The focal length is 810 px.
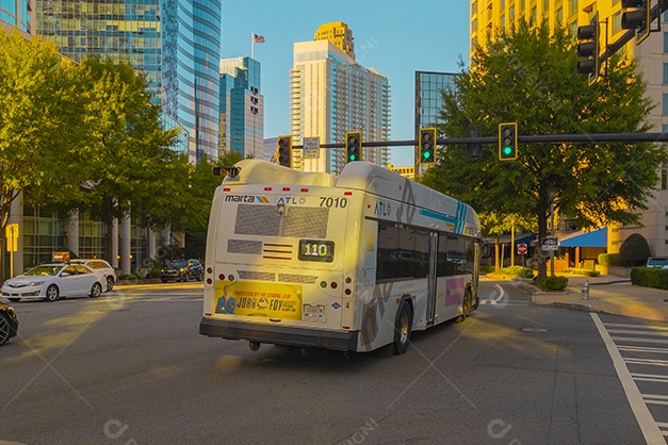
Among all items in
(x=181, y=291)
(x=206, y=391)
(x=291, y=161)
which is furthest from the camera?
(x=181, y=291)

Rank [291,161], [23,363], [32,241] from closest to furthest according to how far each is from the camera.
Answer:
1. [23,363]
2. [291,161]
3. [32,241]

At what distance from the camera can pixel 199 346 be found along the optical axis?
585 inches

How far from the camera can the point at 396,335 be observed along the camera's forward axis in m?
14.6

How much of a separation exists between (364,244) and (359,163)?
1555 millimetres

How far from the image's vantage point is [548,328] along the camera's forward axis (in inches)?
833

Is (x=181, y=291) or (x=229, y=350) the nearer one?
(x=229, y=350)

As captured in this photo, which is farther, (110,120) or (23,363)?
(110,120)

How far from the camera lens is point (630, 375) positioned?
1323cm

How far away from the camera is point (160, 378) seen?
11.2 metres

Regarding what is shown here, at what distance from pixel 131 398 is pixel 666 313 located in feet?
67.1

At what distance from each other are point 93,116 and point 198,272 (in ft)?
46.5

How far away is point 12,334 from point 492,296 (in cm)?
2456

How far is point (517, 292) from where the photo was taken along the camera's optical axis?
3972 centimetres

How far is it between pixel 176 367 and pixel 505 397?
4764 mm

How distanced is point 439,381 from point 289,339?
227 centimetres

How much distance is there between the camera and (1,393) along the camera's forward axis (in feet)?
32.1

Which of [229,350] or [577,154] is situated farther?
[577,154]

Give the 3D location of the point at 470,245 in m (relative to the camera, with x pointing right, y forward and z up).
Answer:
(3.64, 22.56, -0.60)

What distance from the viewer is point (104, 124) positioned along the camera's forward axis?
4378 cm

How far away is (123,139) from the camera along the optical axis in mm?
45535

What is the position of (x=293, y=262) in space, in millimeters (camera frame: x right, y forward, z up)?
(-641, 12580, -613)

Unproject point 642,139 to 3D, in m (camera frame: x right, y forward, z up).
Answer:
(9.30, 25.70, 2.55)
